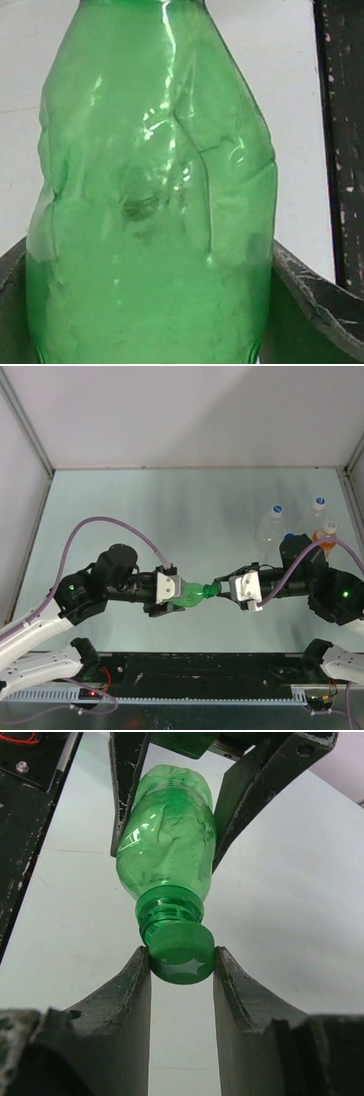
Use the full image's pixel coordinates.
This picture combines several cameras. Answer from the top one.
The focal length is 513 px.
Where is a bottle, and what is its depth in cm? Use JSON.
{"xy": [149, 229], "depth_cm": 9.2}
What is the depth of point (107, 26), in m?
0.10
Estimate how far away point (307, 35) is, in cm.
38.7
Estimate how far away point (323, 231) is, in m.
0.35
